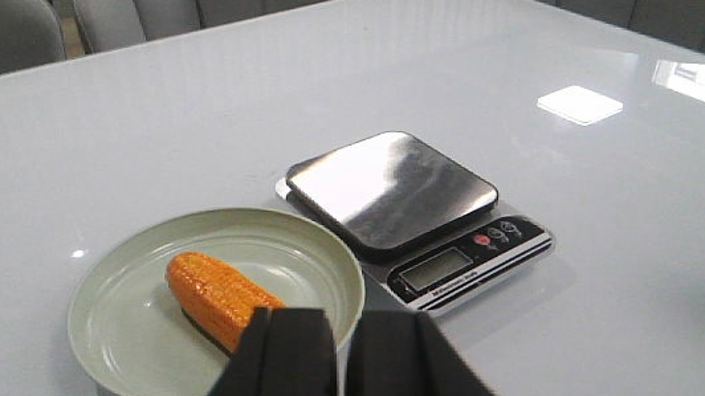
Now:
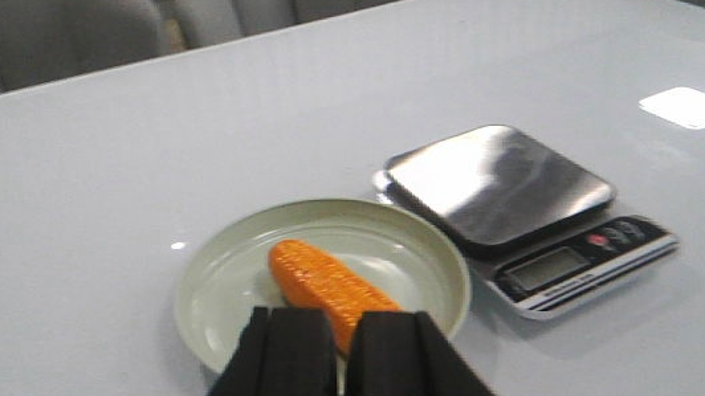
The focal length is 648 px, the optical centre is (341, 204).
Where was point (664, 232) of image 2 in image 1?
[541, 230]
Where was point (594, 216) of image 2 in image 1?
[479, 217]
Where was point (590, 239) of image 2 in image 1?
[475, 239]
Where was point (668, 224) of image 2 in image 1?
[545, 222]
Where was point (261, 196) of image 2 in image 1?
[163, 206]
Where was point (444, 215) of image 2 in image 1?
[343, 221]
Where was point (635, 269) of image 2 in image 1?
[514, 266]
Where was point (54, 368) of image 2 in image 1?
out of view
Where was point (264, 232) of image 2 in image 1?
[164, 244]
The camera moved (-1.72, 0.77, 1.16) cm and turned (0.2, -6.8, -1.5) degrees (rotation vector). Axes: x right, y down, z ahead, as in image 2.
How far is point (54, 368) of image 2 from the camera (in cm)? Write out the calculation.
Match in image 1: out of view, so can't triangulate
Estimated depth ≈ 43.0 cm
